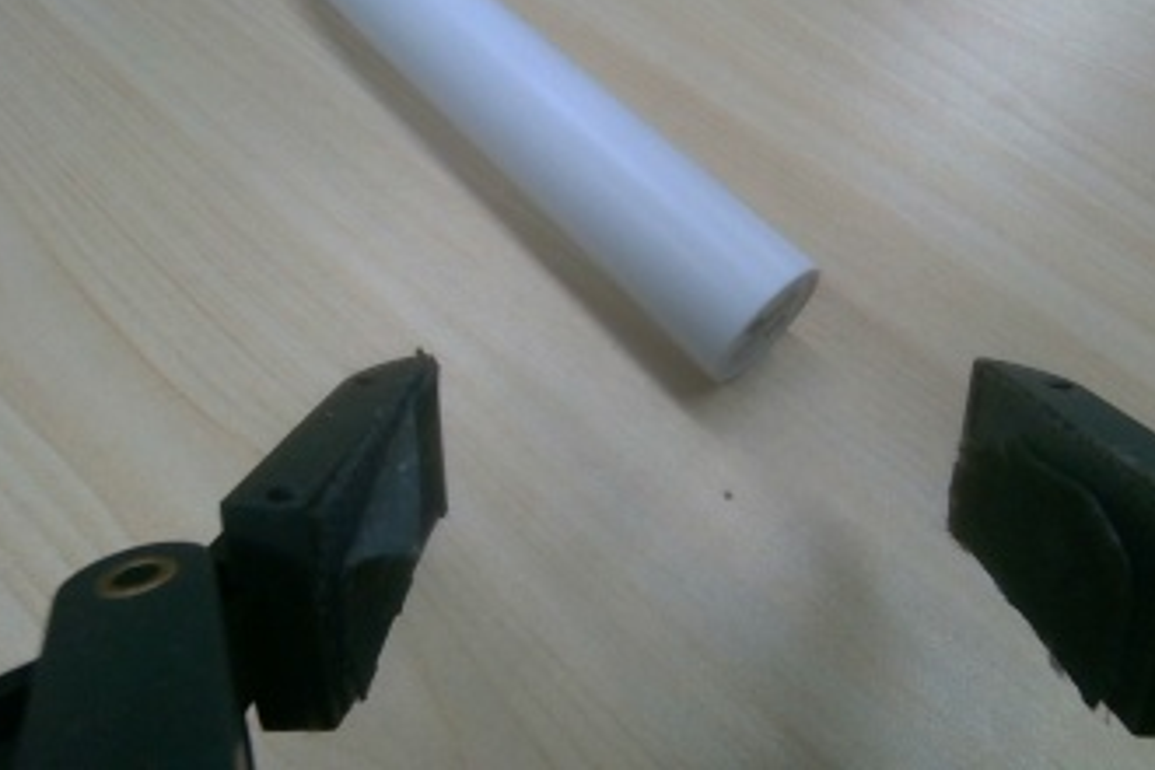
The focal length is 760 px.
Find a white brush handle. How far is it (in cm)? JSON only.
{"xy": [673, 236], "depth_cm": 12.6}
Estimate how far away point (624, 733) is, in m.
0.12
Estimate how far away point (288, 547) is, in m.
0.06
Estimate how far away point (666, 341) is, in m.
0.15
